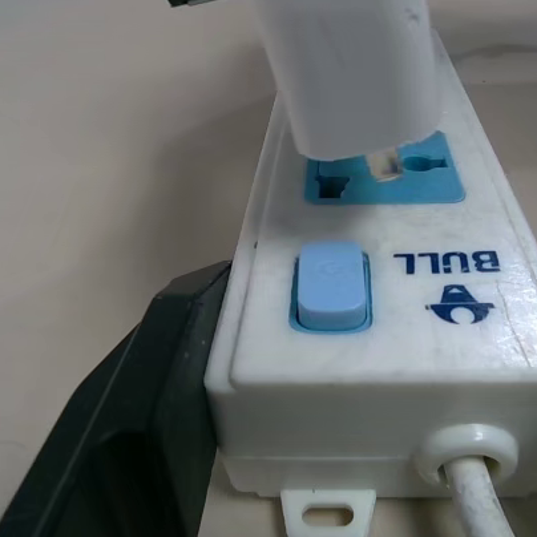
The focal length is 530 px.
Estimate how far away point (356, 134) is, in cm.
7.6
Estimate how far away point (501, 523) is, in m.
0.07
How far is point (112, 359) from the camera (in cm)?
6.9
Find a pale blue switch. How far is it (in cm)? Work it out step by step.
Pixel: (331, 273)
Endpoints: (297, 286), (366, 286)
Span in pixels = 366 − 297 = 69 px
Physical span ≈ 1.1 cm
Distance from the camera = focal length × physical span / span in pixels = 530 × 1.1 / 69 = 8.4 cm
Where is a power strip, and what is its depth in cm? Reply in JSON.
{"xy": [335, 419], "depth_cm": 7.8}
